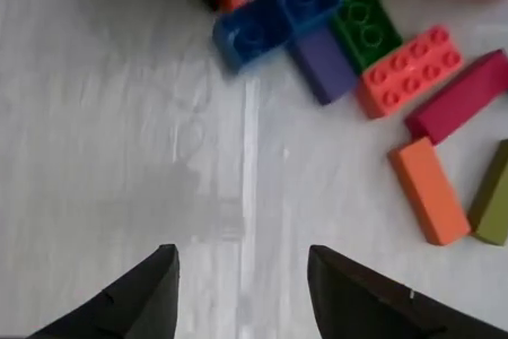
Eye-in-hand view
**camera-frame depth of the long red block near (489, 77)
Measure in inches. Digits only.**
9.7

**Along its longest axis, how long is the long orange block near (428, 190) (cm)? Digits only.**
7.3

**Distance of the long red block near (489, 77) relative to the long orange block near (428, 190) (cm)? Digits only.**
8.7

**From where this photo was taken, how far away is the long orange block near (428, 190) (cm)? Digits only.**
24.6

